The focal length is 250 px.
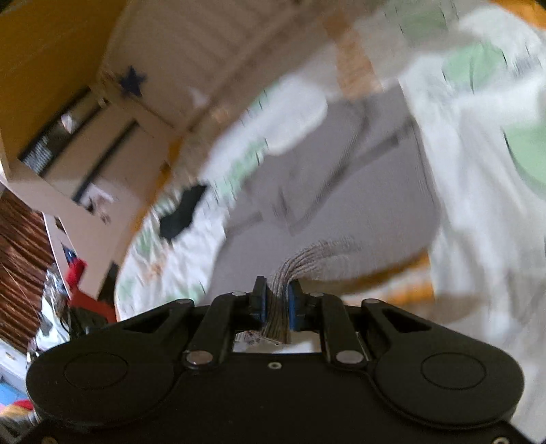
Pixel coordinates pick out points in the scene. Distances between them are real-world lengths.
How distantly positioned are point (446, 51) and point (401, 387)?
468 mm

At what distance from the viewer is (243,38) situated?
1.06 meters

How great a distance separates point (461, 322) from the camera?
13.4 centimetres

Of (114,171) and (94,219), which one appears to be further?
(114,171)

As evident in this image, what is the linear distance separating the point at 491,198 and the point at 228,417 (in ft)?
0.72

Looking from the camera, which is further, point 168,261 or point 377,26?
point 168,261

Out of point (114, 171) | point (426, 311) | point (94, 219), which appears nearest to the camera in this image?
point (426, 311)

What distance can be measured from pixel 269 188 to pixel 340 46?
1.844ft

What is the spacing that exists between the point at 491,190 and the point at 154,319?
0.24 m

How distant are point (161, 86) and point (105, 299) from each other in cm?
132.7

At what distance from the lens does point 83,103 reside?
1.17 meters

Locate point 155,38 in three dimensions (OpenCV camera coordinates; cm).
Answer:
(-71.2, -111.2, 106.0)

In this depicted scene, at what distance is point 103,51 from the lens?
101.7 cm

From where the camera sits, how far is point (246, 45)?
1075 mm

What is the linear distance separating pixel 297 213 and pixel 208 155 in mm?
956

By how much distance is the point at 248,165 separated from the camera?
696 millimetres

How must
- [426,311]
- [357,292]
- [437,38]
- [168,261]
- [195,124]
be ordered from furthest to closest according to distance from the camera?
[195,124]
[168,261]
[437,38]
[357,292]
[426,311]

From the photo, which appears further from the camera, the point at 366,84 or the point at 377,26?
the point at 377,26

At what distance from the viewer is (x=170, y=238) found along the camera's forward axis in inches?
36.32

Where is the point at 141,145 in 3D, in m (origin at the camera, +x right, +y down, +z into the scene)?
(-0.882, -0.531, 1.432)

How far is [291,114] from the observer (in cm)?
65.0

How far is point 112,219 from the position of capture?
1.21 m

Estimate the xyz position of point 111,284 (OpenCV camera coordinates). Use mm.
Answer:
(-862, 298, 1100)
